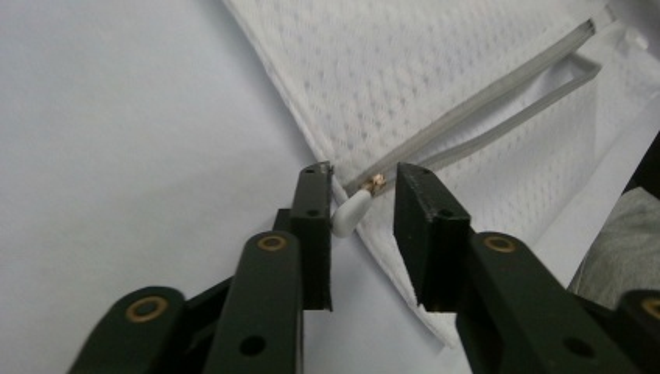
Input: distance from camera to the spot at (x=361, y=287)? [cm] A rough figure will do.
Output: 13
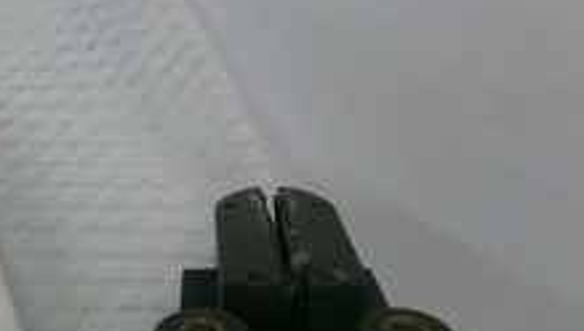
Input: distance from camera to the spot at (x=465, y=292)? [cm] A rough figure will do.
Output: 12
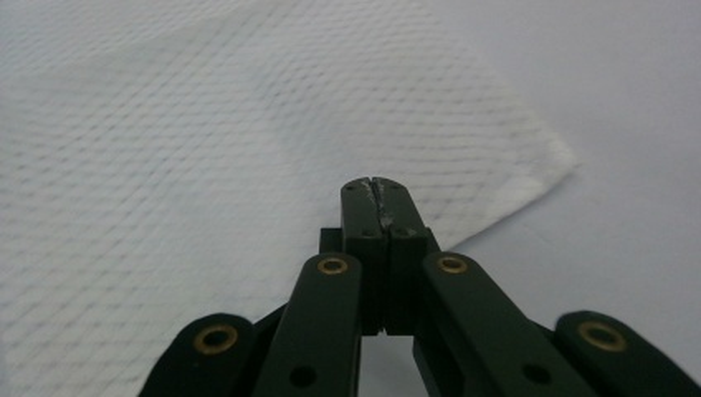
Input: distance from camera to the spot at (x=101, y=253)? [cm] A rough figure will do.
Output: 13
